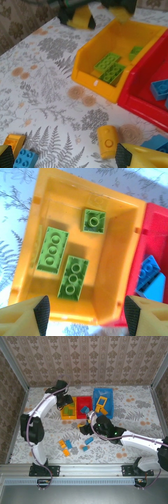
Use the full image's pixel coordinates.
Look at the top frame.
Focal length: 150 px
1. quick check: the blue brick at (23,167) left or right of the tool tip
left
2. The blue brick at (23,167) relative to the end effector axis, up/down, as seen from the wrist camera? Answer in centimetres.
down 16.0 centimeters
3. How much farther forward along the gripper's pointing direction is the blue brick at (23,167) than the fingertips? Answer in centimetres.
11.7 centimeters
